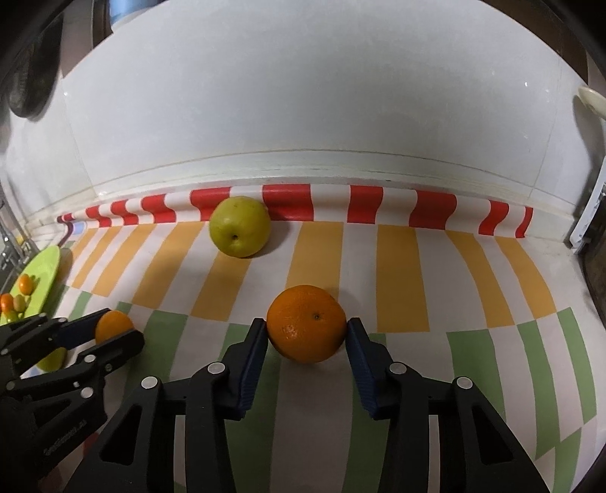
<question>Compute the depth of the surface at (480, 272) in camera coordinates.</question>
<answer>I'd say 164 mm.</answer>
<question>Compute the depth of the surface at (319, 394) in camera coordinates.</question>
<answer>I'd say 114 mm.</answer>
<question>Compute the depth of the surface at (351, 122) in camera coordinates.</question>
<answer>I'd say 168 mm.</answer>
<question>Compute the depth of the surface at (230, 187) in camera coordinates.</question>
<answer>I'd say 197 mm.</answer>
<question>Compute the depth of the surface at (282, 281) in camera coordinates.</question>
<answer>I'd say 170 mm.</answer>
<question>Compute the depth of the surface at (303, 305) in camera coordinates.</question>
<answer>I'd say 109 mm.</answer>
